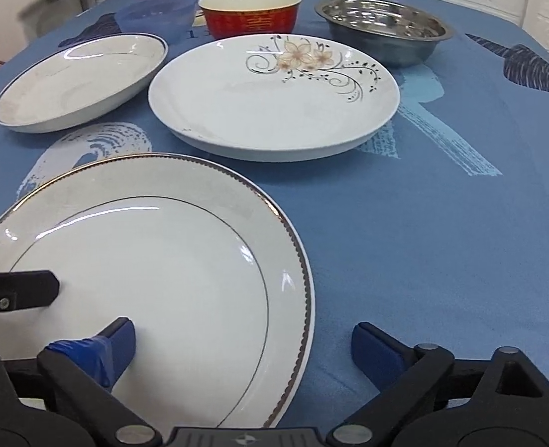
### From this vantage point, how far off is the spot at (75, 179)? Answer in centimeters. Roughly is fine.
19 centimeters from the camera.

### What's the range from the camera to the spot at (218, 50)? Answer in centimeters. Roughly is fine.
That's 30 centimeters.

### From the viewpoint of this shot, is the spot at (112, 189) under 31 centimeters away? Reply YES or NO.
YES.

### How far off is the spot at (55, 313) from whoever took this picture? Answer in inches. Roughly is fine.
6 inches.

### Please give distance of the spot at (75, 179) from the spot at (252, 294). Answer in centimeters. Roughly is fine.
roughly 12 centimeters

